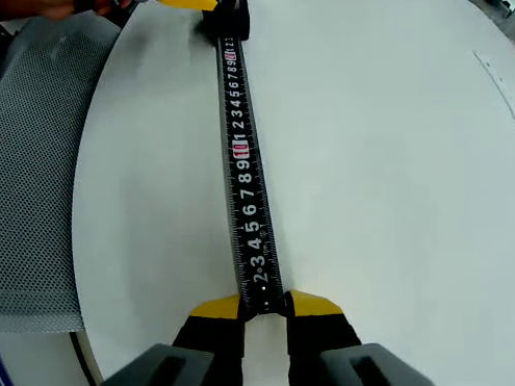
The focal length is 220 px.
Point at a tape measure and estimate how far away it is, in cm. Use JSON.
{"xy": [254, 242], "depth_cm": 11.9}
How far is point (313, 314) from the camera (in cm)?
8.1
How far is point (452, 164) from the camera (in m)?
0.14
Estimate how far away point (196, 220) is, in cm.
14.0
